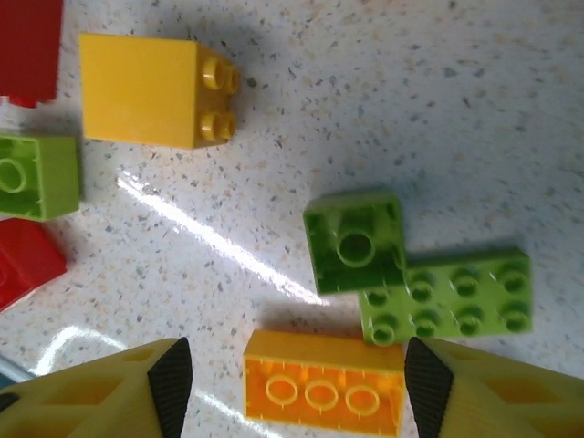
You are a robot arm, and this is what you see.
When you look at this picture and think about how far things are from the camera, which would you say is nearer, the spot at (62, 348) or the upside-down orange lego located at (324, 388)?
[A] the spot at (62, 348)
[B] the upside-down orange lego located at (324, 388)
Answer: [B]
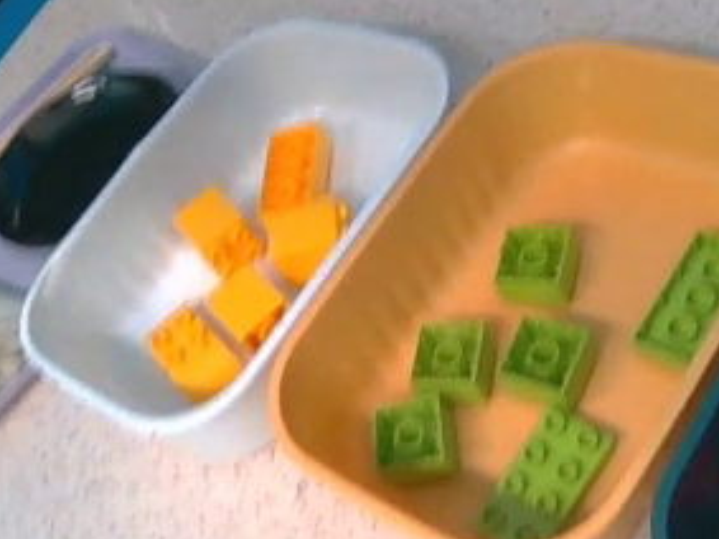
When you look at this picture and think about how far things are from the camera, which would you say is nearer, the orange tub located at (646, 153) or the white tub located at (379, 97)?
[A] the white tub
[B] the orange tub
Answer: [B]
